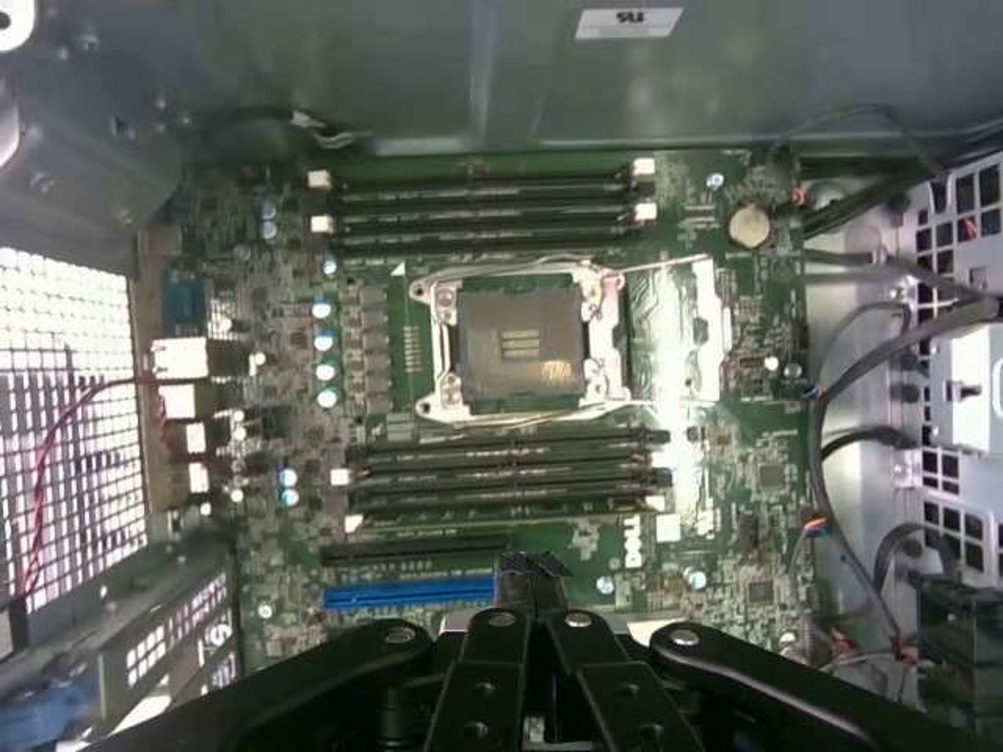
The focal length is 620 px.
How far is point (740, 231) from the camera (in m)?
0.295
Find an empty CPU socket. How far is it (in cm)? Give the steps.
Pixel: (517, 347)
Opposite edges: (429, 348), (616, 337)
Span in the image = √((616 − 429)² + (348 − 337)²) = 187 px
Physical span ≈ 8.8 cm
Distance from the camera = focal length × physical span / span in the image = 620 × 8.8 / 187 = 29.2 cm
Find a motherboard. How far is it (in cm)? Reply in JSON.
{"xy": [706, 519], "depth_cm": 30.5}
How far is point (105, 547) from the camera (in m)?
0.226
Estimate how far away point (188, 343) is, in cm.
26.1
